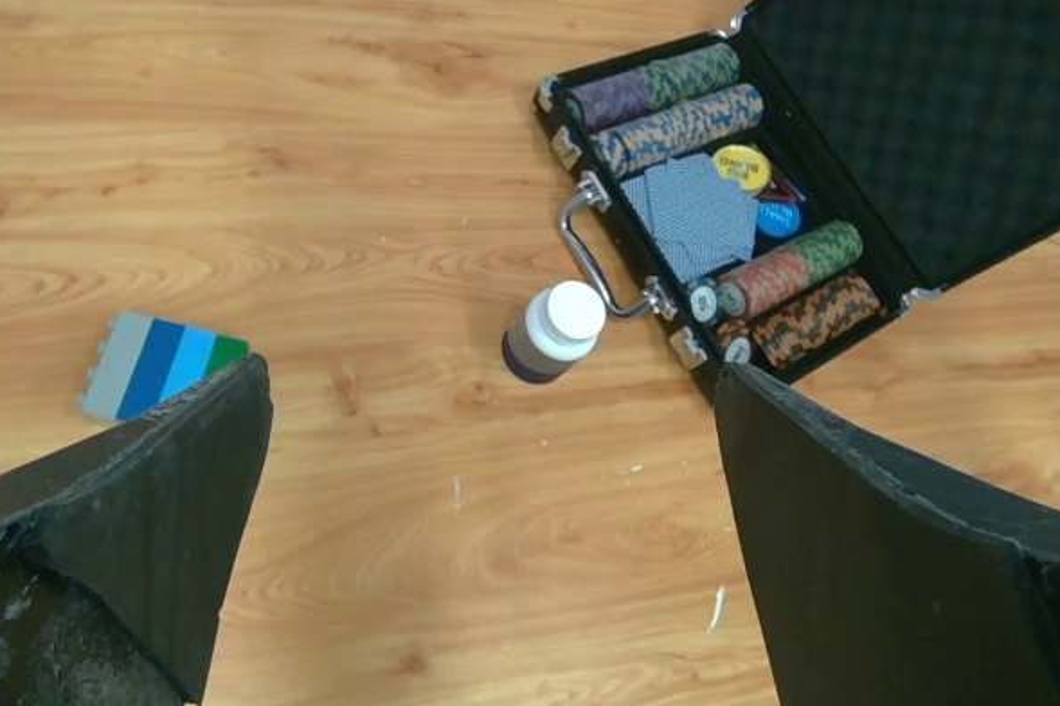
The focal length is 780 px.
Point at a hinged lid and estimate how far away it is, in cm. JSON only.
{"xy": [981, 103], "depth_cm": 60.4}
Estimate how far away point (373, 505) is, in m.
0.489
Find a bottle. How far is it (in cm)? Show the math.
Position in the image: (551, 337)
Endpoints: (526, 310), (583, 356)
Size in pixels = √((583 - 526)² + (356 - 310)²) = 73 px
True size ≈ 4.7 cm
Depth = focal length · true size / size in pixels = 780 · 4.7 / 73 = 50.2 cm
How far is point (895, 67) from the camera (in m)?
0.638
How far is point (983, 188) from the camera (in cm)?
61.2
